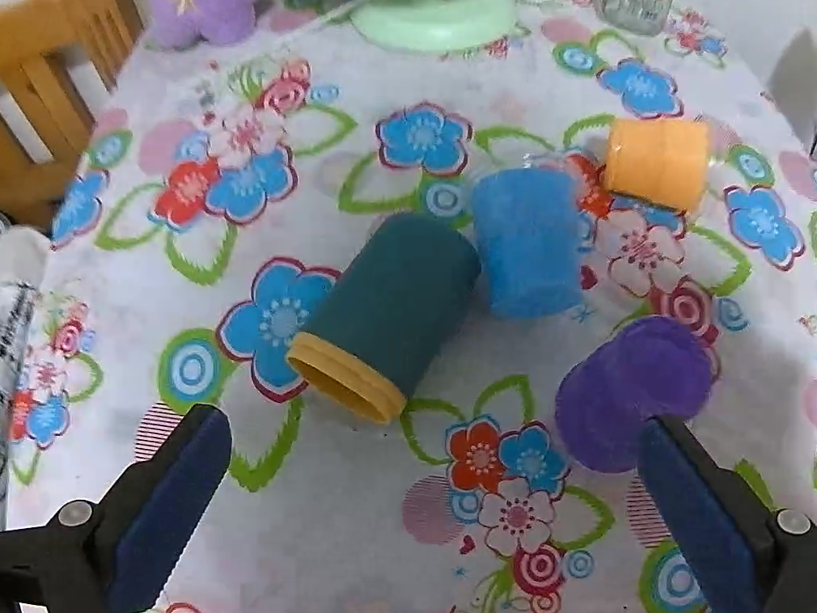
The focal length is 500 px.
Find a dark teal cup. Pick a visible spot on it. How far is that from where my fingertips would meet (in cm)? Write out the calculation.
Where the fingertips would meet: at (428, 395), depth ≈ 13.1 cm
Dark teal cup: at (390, 310), depth ≈ 24.4 cm
Forward = object depth - fingertip depth = 24.4 - 13.1 = 11.3 cm
Right of the fingertips ≈ -1.9 cm
Down from the fingertips ≈ -1.3 cm
Distance = sqrt(forward^2 + right^2 + down^2) = sqrt(11.3^2 + (-1.9)^2 + (-1.3)^2) = 11.5 cm
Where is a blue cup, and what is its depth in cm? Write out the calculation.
Pixel: (527, 242)
Opposite edges: (478, 251), (582, 233)
Apparent span = sqrt((582 - 478)^2 + (251 - 233)^2) = 106 px
True span ≈ 6.1 cm
Depth = focal length * true span / apparent span = 500 * 6.1 / 106 = 28.8 cm
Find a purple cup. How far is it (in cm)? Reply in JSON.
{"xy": [632, 391], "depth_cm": 19.6}
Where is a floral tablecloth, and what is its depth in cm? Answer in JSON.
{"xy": [345, 553], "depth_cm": 22.8}
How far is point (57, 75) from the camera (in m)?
0.500
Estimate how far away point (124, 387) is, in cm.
27.1
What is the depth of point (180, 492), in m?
0.081
